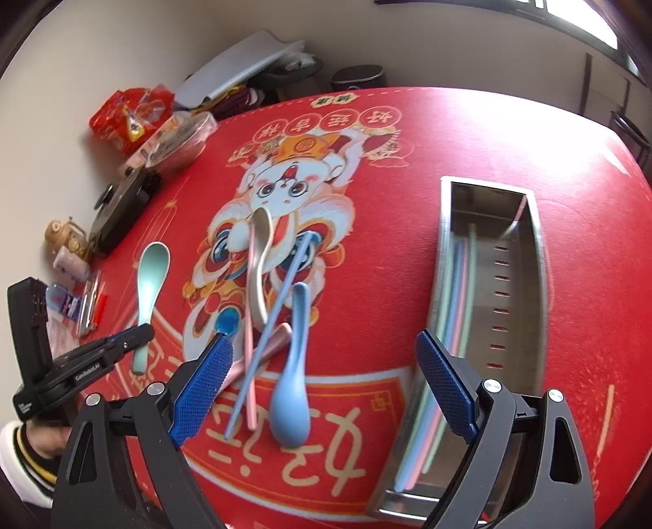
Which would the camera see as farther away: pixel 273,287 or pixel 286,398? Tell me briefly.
Farther: pixel 273,287
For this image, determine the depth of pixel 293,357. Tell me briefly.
The depth is 8.1 in.
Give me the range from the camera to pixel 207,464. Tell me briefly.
Maybe 7.1 in.
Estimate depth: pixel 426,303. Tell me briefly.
It's roughly 7.9 in from the lens.
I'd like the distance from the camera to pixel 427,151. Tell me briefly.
Close to 11.2 in.
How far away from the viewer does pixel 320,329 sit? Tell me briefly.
I'd say 8.7 in.
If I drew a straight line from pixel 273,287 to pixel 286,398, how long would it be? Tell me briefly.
approx 4.5 in
